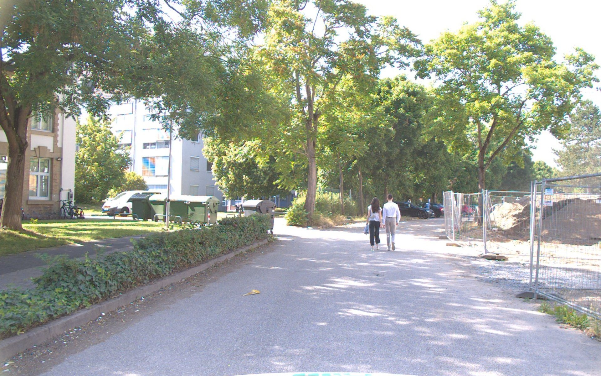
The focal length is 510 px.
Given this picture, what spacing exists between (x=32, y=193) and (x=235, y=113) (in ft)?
68.2

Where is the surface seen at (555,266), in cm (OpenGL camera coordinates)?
(680, -212, -1376)

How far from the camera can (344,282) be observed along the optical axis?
9.78 metres

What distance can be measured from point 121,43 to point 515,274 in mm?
9514

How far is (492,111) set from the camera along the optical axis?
2456cm

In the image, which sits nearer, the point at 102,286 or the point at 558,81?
the point at 102,286

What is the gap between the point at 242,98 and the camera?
41.2 feet

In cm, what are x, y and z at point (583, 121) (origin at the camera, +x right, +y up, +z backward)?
(4321, 941, -7847)

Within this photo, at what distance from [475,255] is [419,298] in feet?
26.3

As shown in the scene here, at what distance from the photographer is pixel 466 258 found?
48.4 ft

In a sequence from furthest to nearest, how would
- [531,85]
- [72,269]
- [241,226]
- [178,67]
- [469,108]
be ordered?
[469,108], [531,85], [241,226], [178,67], [72,269]

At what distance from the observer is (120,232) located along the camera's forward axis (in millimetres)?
17123

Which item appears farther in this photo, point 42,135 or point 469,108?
point 42,135

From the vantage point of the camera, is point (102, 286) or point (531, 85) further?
point (531, 85)

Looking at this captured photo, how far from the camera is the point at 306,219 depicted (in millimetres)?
26945

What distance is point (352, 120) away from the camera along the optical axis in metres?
32.1

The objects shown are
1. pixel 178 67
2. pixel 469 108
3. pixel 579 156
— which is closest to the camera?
pixel 178 67

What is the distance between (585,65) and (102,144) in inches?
1448

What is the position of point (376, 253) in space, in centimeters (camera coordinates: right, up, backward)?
(216, -198, -1541)

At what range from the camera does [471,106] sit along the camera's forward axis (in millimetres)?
24548

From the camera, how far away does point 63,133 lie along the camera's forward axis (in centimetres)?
2885

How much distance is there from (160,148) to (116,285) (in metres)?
53.1

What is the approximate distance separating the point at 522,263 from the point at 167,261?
10.2m
